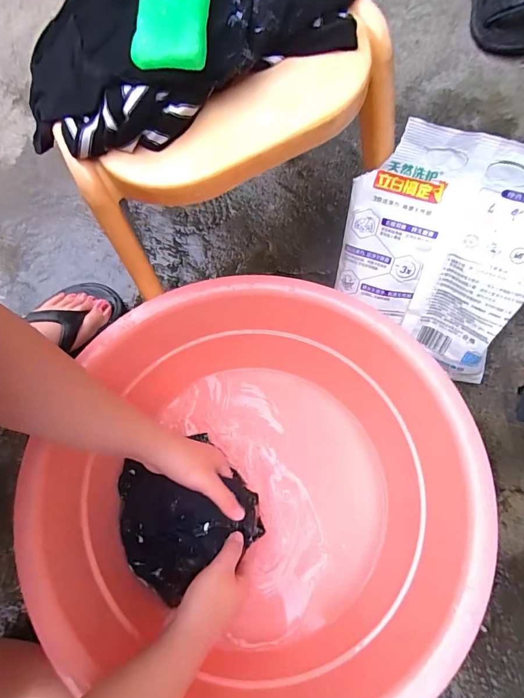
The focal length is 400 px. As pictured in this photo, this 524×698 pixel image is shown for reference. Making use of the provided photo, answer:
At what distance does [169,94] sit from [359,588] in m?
0.531

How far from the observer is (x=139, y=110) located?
0.337 m

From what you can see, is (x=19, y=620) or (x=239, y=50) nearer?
(x=239, y=50)

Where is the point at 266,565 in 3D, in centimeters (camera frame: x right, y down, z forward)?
(0.4, 26.5, 47.1)

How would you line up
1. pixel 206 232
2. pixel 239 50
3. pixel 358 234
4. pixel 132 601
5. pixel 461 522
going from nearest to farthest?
pixel 239 50
pixel 461 522
pixel 132 601
pixel 358 234
pixel 206 232

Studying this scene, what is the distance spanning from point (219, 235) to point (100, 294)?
0.712 ft

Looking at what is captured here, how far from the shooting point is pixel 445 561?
380 mm

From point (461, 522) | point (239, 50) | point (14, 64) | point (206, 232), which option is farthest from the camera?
point (14, 64)

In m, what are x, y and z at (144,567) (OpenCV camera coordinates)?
(-0.139, 0.257, 0.447)

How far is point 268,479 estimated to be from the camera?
0.520m

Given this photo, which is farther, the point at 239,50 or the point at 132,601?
the point at 132,601

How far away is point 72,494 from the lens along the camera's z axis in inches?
14.79

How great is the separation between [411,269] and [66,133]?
39.3 centimetres

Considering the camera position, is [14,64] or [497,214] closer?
[497,214]

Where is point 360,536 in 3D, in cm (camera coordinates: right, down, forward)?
(11.8, 23.0, 47.9)

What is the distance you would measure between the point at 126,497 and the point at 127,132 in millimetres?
401

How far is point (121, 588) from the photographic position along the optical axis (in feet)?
1.430

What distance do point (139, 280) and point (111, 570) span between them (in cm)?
33.8

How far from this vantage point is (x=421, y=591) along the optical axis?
380 mm

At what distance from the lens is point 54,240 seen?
66.2 cm

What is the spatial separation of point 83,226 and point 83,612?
57.6 cm

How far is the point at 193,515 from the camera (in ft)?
1.416

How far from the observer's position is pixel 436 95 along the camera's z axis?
2.167 ft
